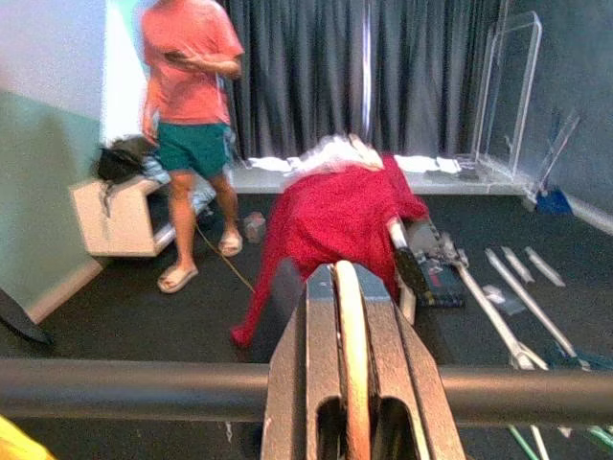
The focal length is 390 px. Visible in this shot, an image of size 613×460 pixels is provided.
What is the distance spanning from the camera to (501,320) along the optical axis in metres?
1.477

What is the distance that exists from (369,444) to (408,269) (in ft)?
3.564

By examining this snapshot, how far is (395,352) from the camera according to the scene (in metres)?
0.075

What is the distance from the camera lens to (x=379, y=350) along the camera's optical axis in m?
0.075

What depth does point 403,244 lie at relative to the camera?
1139mm

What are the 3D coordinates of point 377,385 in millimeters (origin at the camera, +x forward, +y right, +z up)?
(70, 13, -29)

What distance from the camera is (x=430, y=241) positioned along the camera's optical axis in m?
1.243

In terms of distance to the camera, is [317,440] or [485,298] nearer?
[317,440]

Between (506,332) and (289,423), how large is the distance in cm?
159.3

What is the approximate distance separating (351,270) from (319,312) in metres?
0.017

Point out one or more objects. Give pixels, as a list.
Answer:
- rail (135, 388)

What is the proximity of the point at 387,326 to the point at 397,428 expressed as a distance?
20mm

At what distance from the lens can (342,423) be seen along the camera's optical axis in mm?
69

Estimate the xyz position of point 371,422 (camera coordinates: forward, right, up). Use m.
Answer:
(0.069, 0.012, -0.035)

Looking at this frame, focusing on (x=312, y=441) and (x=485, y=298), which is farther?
(x=485, y=298)

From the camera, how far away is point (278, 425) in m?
0.064

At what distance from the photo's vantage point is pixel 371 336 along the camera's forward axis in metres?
0.079

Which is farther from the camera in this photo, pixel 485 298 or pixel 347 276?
pixel 485 298
